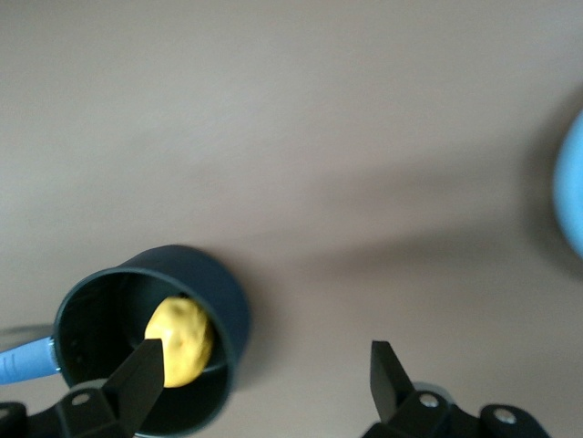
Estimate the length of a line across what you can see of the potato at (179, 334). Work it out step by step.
Actual size: about 8.4 cm
Endpoints: (165, 299), (197, 377)
Size in pixels = sqrt((197 - 165)^2 + (377 - 299)^2) = 84 px
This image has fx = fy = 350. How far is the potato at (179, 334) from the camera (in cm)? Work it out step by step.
Distance from the camera = focal length * actual size / size in pixels = 350 * 8.4 / 84 = 35.0 cm
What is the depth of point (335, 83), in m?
0.311
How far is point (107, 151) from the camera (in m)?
0.357
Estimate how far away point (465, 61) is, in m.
0.292
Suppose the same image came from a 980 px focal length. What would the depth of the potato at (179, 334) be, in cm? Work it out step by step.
Distance from the camera = focal length * actual size / size in pixels = 980 * 8.4 / 84 = 98.0 cm
